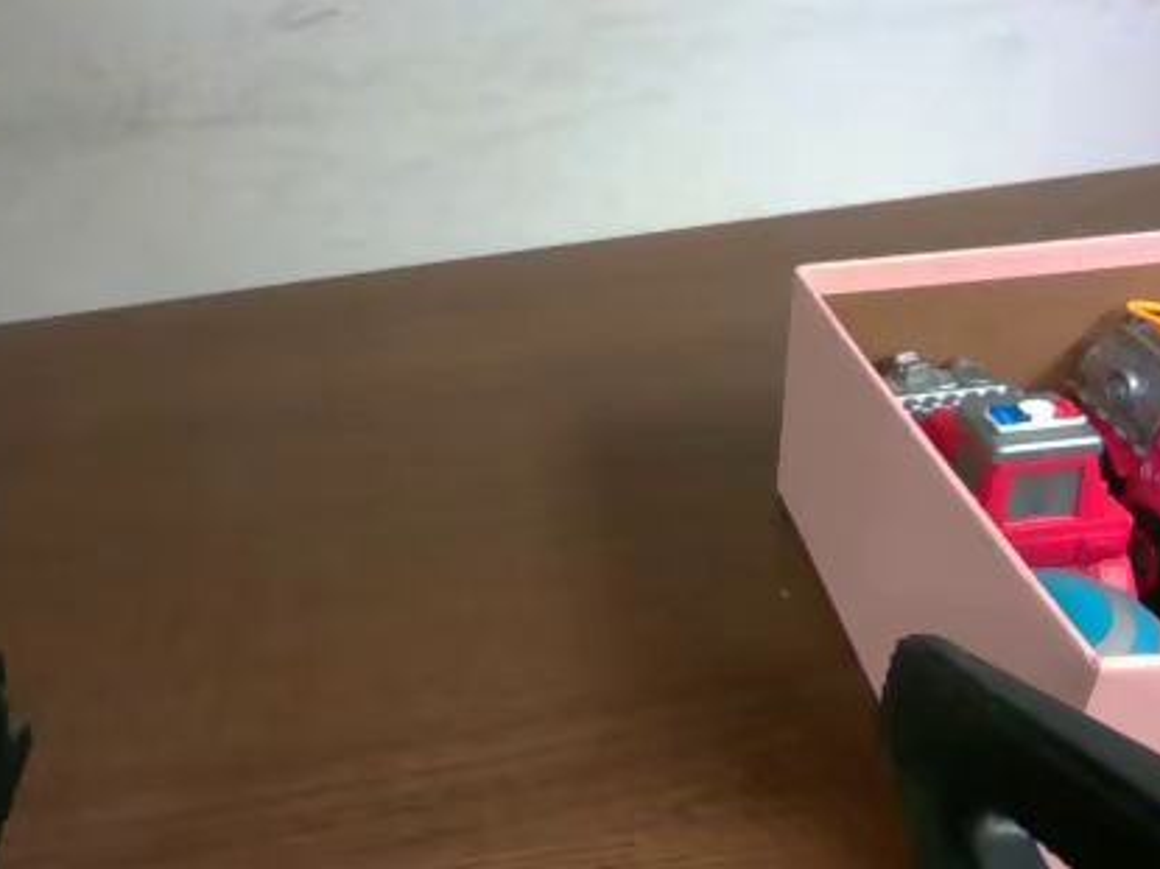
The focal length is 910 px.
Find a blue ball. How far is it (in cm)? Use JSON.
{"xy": [1122, 630], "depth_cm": 23.9}
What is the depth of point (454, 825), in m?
0.266
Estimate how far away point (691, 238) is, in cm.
60.5
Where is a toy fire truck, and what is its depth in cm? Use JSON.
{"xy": [1018, 440], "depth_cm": 27.2}
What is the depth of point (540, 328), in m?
0.525
